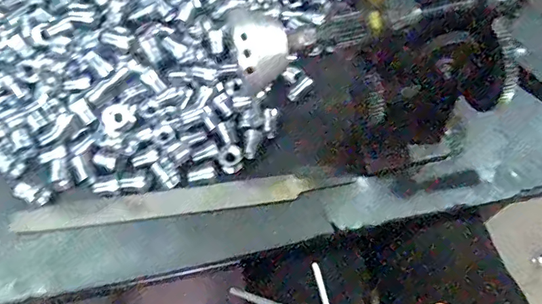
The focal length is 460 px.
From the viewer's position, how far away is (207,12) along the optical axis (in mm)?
471

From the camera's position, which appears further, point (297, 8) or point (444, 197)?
point (297, 8)

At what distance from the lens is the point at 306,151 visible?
0.42 metres

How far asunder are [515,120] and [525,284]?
30.81 inches

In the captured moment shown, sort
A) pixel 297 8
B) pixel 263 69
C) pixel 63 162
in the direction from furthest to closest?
1. pixel 297 8
2. pixel 63 162
3. pixel 263 69

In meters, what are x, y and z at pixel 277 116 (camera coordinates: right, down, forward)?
(0.006, -0.034, 0.433)

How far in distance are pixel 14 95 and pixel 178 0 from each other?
0.18 m

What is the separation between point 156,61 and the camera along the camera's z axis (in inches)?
17.11

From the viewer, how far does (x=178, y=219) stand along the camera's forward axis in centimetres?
41.3

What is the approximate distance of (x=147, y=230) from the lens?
412 millimetres

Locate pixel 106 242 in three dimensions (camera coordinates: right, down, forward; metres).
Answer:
(-0.144, 0.080, 0.405)

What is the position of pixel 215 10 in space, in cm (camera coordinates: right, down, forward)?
(-5.7, -14.6, 47.2)

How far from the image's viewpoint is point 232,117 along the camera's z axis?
43.4 centimetres

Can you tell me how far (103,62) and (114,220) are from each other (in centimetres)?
14.7

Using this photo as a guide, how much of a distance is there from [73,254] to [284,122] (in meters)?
0.22

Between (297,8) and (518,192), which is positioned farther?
(297,8)

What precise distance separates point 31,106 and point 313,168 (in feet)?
0.90

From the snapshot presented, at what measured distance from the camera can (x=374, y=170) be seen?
16.69 inches

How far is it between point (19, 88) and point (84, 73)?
6.2cm

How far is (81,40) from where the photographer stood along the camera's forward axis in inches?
17.22

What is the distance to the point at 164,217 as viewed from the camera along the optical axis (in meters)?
0.41

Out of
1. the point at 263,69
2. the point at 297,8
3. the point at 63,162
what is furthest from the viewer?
the point at 297,8

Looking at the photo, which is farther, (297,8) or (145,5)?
(297,8)
